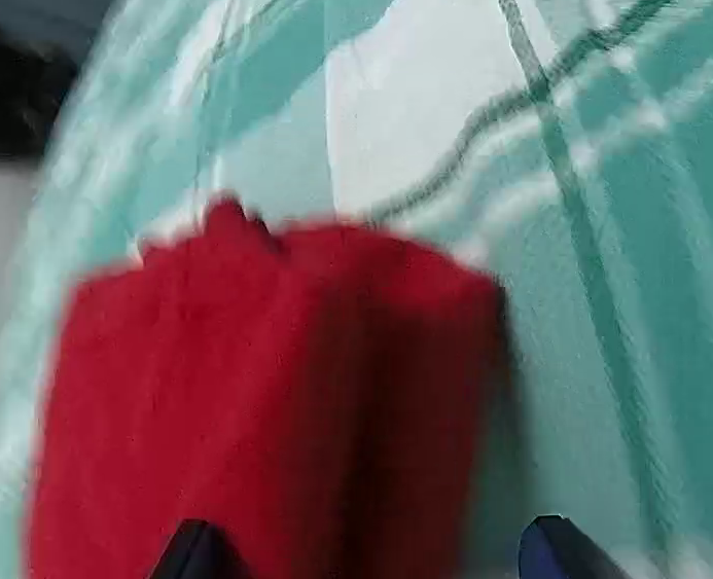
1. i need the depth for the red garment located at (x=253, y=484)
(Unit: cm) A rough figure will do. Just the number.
10
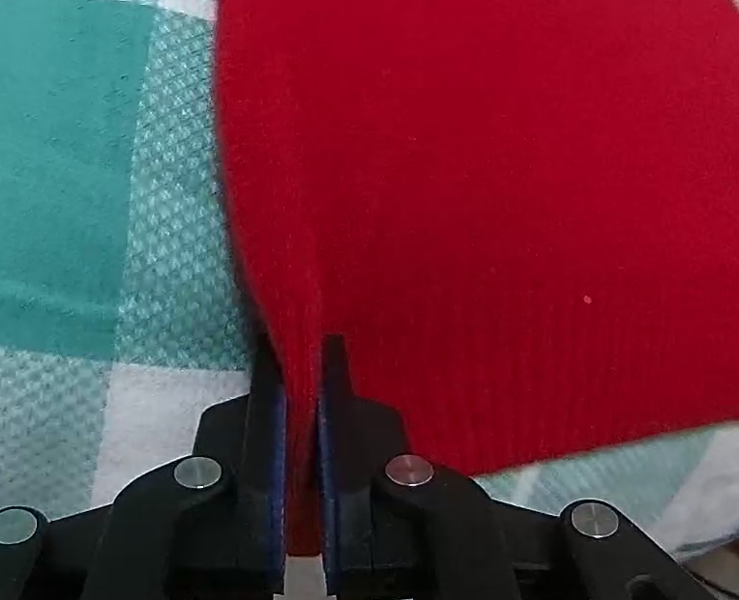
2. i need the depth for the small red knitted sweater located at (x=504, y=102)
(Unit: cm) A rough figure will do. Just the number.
13
